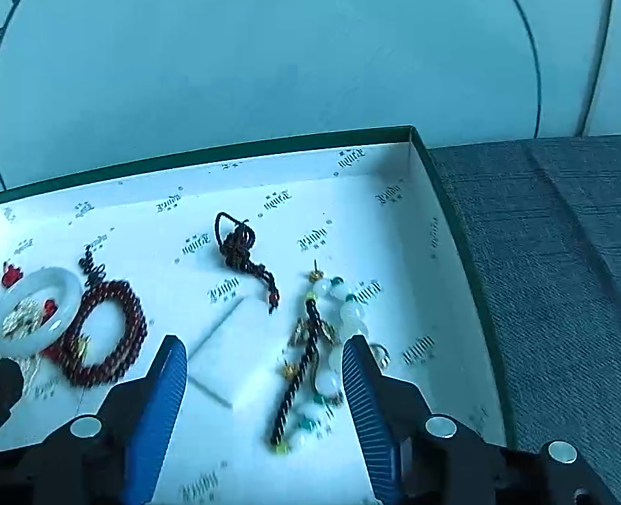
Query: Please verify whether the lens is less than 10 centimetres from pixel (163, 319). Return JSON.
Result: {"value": false}
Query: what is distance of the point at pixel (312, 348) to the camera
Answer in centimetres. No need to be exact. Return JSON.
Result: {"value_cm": 20}
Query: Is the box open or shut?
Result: It is open, with its contents showing.
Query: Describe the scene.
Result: A shallow white box with a dark green rim and printed lettering holds beaded jewellery, a pale bangle, dark cords and a small white square item. Two blue-padded gripper fingers reach in from the bottom of the picture. Dark grey-blue fabric lies to the right, and a smooth pale surface is behind.
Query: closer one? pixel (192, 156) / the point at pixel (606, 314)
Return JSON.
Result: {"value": "point at pixel (606, 314)"}
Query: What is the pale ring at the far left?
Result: It is a smooth, pale bangle.
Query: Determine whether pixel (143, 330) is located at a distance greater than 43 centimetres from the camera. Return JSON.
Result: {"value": false}
